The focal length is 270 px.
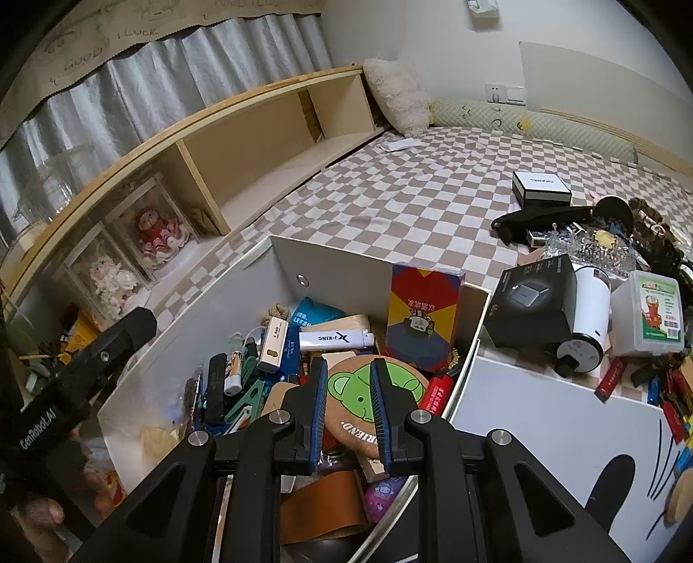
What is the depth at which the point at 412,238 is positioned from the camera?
0.449 metres

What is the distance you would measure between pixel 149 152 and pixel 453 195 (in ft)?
2.042

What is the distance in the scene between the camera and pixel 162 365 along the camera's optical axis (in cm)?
23.1

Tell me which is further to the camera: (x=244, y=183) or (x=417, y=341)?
(x=244, y=183)

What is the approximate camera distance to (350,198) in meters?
0.573

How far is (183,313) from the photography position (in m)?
0.245

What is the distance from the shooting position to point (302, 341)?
0.264 m

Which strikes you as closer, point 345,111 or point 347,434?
point 347,434

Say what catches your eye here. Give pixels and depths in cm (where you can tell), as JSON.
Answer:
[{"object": "white container", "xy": [329, 264], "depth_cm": 29.1}, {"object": "red lighter", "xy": [435, 392], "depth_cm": 19.0}, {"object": "black box", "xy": [533, 303], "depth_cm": 22.5}, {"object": "clear plastic box", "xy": [650, 312]}, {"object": "white cylinder", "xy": [585, 321]}, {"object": "round green bear coaster", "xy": [347, 381], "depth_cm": 20.1}]

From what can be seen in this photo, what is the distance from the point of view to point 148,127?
1.615 ft

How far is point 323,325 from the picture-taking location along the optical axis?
0.950 feet

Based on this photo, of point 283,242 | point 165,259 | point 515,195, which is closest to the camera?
point 283,242

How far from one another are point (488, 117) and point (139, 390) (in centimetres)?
121.2

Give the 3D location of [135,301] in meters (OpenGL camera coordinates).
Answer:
(-0.476, -0.008, -0.459)

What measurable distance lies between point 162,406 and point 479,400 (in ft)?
1.151

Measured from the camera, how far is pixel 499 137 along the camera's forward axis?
70.4 centimetres

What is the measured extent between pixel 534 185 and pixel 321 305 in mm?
469

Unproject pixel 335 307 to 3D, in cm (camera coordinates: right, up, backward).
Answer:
(-1.6, -1.2, -34.4)
